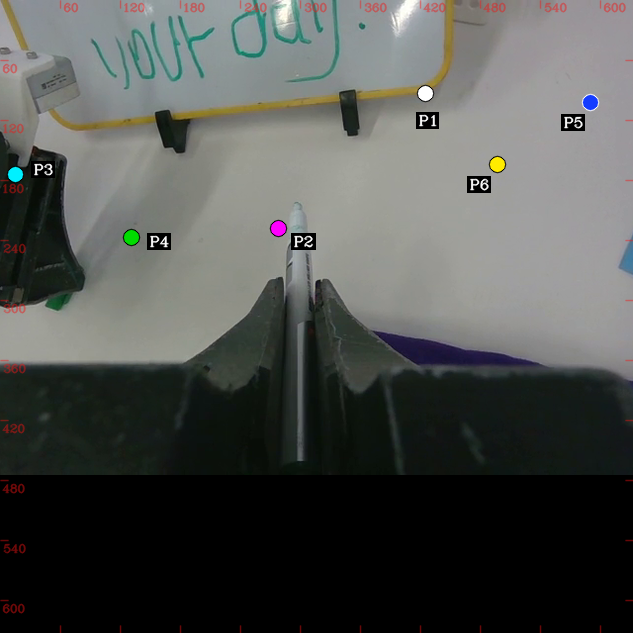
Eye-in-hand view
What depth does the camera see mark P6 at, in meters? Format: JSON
{"result_m": 0.335}
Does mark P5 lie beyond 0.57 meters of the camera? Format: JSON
{"result": false}
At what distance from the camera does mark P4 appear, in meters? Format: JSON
{"result_m": 0.353}
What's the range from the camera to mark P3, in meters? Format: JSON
{"result_m": 0.244}
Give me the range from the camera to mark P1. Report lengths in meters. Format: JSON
{"result_m": 0.372}
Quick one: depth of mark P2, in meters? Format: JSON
{"result_m": 0.338}
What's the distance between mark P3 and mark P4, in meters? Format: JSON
{"result_m": 0.117}
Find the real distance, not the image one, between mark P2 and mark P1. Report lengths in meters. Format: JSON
{"result_m": 0.174}
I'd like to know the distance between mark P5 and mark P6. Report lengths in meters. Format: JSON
{"result_m": 0.096}
